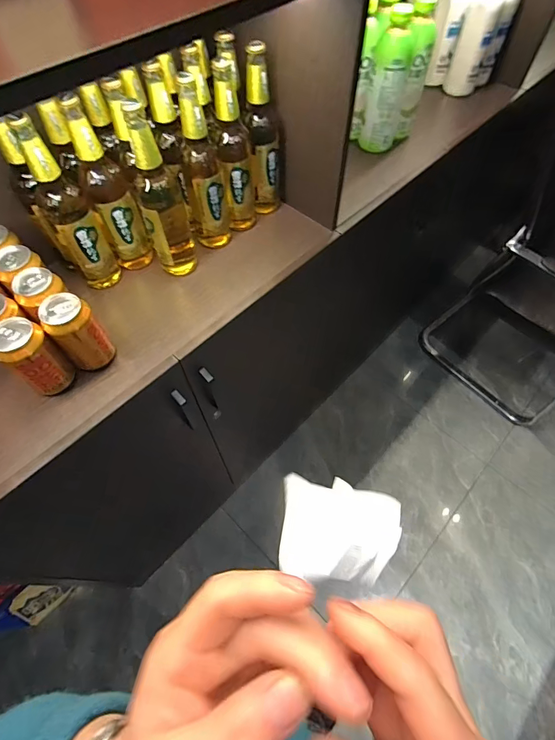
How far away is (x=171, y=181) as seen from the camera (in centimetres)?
56.2

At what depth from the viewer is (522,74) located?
1028 mm

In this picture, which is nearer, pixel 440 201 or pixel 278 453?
pixel 440 201

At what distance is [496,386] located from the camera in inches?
63.47

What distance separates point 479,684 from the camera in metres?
1.12

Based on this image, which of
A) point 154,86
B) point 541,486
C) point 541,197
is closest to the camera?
point 154,86

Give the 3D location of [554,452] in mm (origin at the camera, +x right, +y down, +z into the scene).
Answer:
(1076, 322, 1448)

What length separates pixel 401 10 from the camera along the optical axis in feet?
2.25

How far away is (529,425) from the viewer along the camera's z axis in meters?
1.44

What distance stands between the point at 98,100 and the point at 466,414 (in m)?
1.53

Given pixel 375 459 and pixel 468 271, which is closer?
pixel 375 459

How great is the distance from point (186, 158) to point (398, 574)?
4.284 feet

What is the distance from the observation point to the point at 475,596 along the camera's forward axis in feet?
3.96

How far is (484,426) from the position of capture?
149.5cm

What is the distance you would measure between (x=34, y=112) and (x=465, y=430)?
5.167ft

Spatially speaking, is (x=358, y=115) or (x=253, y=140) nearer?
(x=253, y=140)

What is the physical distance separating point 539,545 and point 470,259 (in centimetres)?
133.2

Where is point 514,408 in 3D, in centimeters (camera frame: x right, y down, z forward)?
(98.8, 15.9, 155.6)

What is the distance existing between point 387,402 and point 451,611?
2.437ft

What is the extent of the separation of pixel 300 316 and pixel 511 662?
1233 mm

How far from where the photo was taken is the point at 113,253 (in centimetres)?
63.7

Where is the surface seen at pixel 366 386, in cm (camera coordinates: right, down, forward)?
(39.0, 7.4, 162.7)

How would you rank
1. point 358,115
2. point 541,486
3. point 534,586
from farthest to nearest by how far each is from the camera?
point 541,486
point 534,586
point 358,115
